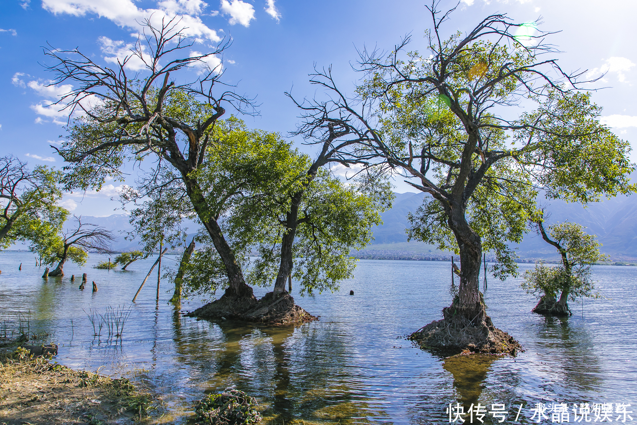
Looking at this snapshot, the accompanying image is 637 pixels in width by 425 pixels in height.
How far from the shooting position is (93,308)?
26.2 m

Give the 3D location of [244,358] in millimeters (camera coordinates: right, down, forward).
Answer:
(-2865, 5668, 13469)

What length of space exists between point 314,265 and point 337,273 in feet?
5.24

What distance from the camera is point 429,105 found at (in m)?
16.1

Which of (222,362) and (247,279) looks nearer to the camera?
(222,362)

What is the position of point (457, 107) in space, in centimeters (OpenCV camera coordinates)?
(565, -428, 1410)

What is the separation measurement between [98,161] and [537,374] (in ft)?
72.0

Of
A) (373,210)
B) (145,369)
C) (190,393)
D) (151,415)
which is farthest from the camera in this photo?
(373,210)

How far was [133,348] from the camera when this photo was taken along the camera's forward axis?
14547 mm

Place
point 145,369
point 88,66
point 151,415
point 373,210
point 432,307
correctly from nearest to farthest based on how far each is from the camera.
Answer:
point 151,415 → point 145,369 → point 88,66 → point 373,210 → point 432,307

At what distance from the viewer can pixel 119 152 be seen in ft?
63.3

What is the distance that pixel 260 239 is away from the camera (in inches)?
816

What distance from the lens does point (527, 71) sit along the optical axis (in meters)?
12.3

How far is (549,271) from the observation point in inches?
1069

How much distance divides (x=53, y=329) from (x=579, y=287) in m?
34.1

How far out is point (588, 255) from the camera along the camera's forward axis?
25.4 metres

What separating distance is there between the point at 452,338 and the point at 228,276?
45.0 feet

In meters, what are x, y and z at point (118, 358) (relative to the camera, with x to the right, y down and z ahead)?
(-7.40, 5.38, 12.82)

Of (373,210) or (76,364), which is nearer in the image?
(76,364)

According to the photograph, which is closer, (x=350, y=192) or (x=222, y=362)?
(x=222, y=362)

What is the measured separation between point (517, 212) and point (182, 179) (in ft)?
62.9

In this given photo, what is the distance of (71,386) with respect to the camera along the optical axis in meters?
8.28

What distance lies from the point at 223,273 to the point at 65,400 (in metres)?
15.1
